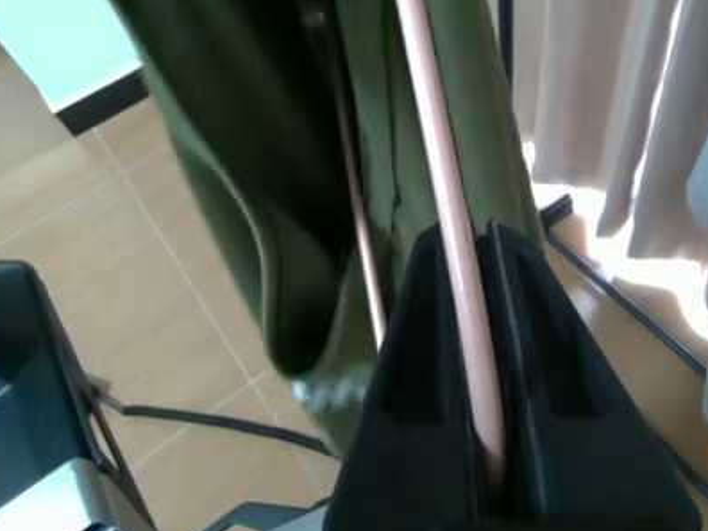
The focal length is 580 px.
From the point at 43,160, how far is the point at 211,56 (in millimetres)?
1972

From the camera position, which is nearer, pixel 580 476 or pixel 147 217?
pixel 580 476

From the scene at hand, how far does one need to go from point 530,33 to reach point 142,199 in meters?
1.12

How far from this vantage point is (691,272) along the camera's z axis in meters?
1.05

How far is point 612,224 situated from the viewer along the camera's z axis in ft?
3.77

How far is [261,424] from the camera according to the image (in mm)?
1188

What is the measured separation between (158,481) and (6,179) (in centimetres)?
115.4

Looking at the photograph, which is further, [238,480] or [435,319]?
[238,480]

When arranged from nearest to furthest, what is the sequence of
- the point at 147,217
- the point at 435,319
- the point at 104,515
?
the point at 435,319, the point at 104,515, the point at 147,217

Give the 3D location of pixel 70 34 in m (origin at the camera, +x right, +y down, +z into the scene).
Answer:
(-0.801, -0.662, 1.781)

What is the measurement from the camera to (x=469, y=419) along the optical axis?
0.09 meters

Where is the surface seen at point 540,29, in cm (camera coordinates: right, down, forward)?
(33.4, -42.2, 100.3)

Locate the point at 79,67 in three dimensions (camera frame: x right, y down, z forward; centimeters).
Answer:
(-80.6, -59.2, 184.9)

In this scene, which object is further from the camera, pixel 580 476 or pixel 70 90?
pixel 70 90

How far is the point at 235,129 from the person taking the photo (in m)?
0.15

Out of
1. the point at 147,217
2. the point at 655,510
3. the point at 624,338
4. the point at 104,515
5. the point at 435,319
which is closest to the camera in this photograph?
the point at 655,510

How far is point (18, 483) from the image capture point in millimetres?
409

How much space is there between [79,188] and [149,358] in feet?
2.18

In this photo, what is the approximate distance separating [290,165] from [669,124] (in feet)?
2.72

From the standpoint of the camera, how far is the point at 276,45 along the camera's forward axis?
0.15m

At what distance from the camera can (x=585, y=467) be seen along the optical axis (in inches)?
2.96

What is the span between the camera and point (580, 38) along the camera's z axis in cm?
85.8

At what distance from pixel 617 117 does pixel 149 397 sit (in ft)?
3.56
